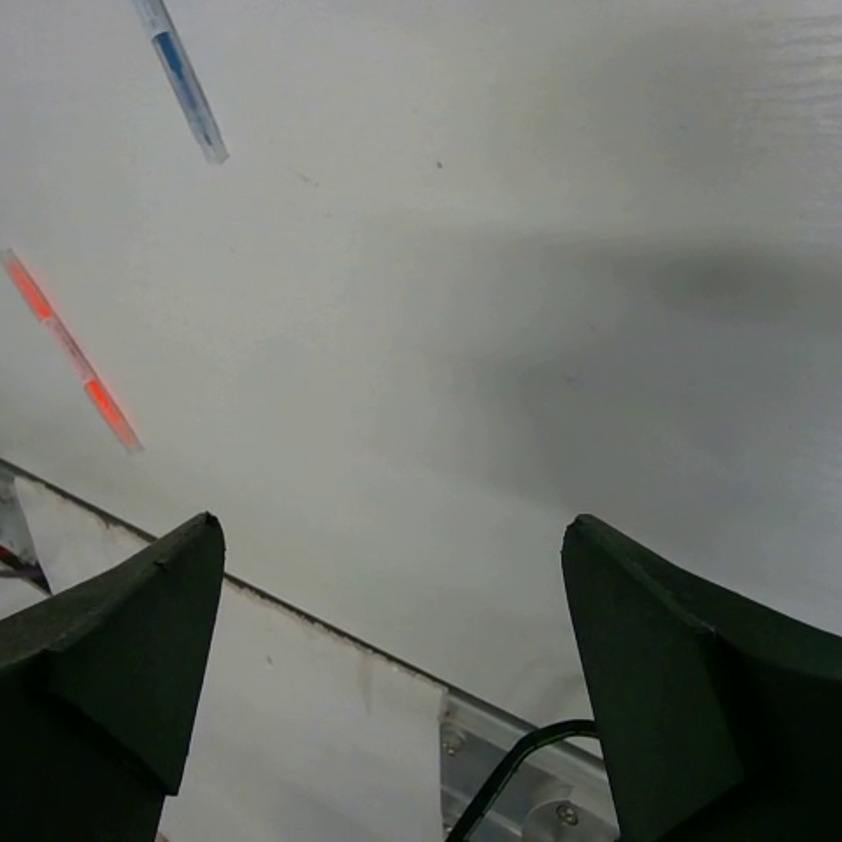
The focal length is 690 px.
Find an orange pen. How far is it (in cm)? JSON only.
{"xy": [69, 348], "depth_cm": 42.6}
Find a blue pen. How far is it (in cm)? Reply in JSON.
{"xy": [179, 72], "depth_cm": 28.8}
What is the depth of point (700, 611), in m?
0.091
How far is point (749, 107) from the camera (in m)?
0.176
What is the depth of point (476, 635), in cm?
31.1
